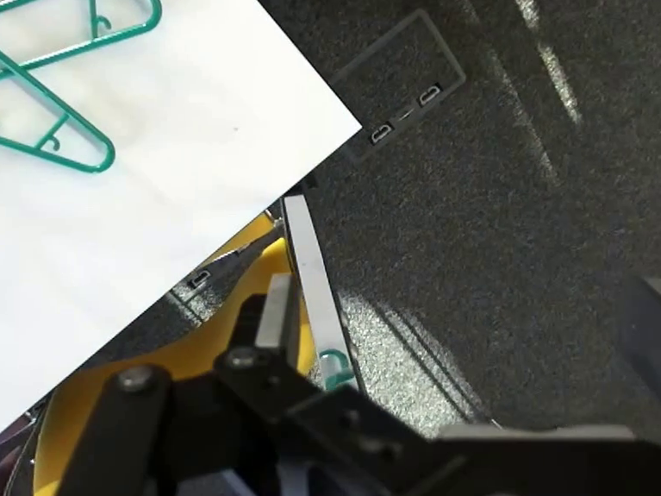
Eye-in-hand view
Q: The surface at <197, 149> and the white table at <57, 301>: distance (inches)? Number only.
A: 9.8
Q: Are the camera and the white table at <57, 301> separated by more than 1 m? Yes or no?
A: No
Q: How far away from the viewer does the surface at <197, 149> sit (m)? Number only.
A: 0.637
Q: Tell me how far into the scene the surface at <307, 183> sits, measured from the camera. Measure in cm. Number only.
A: 145.3
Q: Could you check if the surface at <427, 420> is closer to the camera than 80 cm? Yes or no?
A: No
